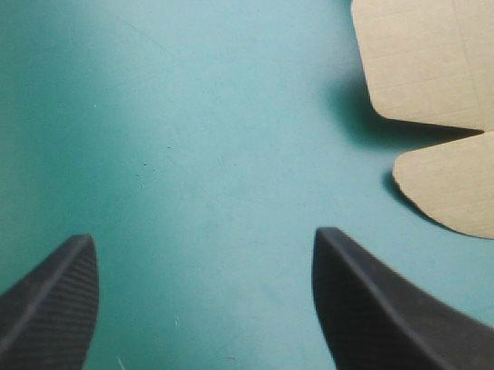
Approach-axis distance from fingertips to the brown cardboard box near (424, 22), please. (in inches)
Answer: Approx. 12 inches
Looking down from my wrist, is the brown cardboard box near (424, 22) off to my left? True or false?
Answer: False
